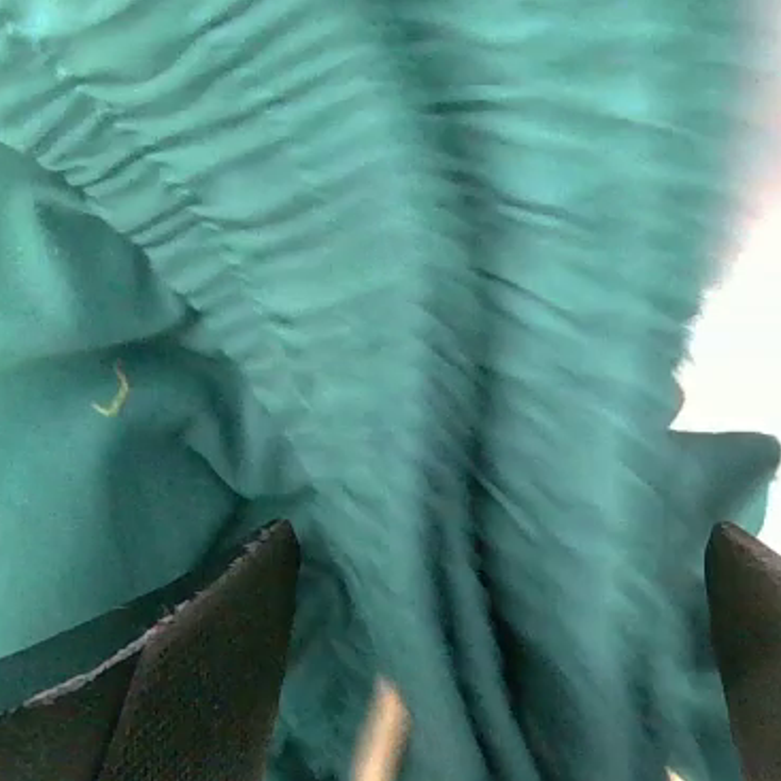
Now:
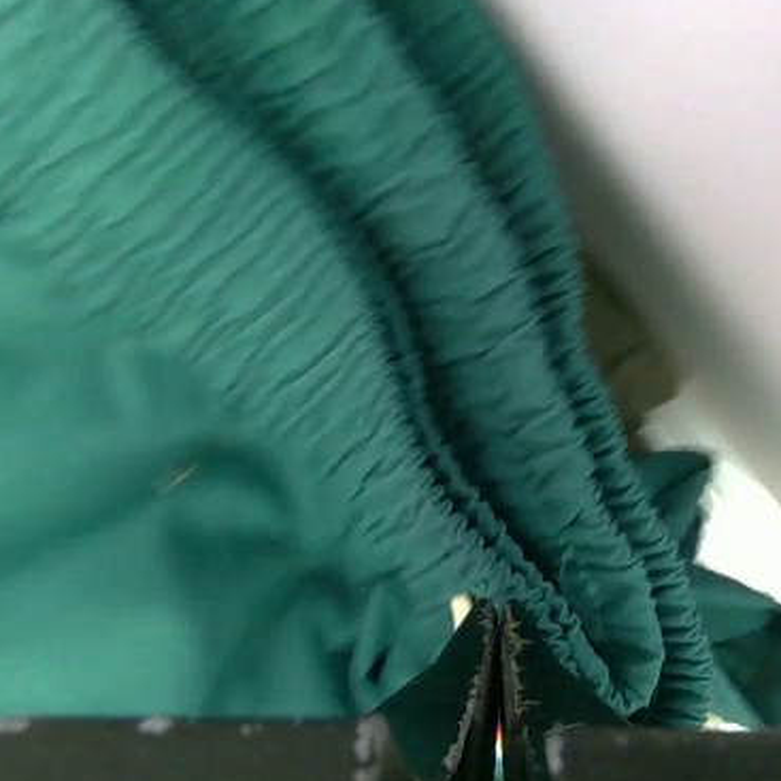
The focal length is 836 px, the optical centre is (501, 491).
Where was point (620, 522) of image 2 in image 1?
moved
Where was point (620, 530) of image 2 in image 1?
moved
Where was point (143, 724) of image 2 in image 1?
on the gripper
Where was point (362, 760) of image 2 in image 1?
on the gripper
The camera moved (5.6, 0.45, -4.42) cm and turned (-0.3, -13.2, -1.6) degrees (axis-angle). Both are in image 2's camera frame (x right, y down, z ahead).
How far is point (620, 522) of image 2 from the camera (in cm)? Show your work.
In image 1: it moved, so can't triangulate
Depth by eye ~ 20.5 cm
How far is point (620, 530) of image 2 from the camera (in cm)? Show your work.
In image 1: it moved, so can't triangulate
Depth by eye ~ 20.4 cm
